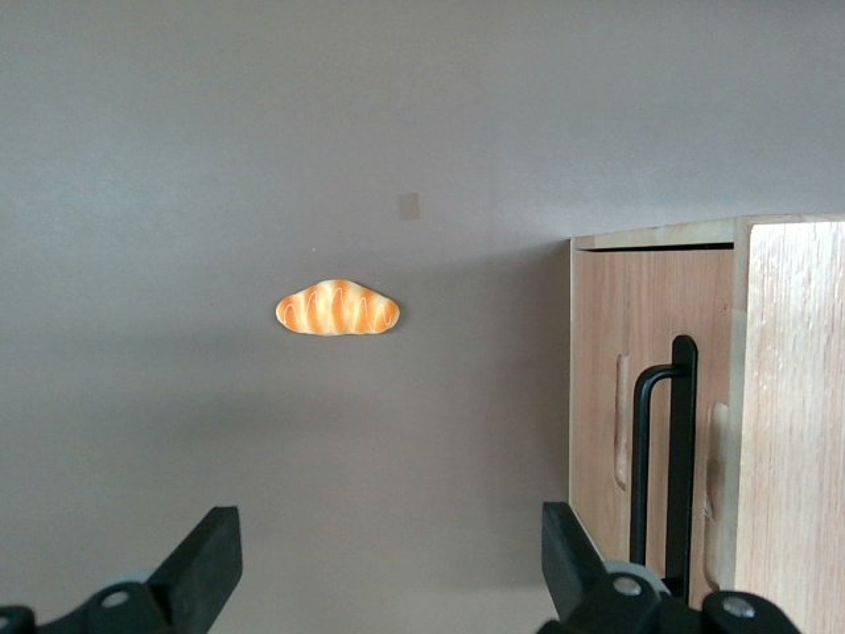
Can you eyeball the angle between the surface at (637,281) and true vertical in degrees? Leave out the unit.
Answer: 0
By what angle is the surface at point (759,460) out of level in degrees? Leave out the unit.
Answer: 1
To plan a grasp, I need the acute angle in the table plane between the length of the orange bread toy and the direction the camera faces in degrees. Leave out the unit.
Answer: 85
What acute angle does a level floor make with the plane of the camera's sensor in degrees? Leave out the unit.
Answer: 6
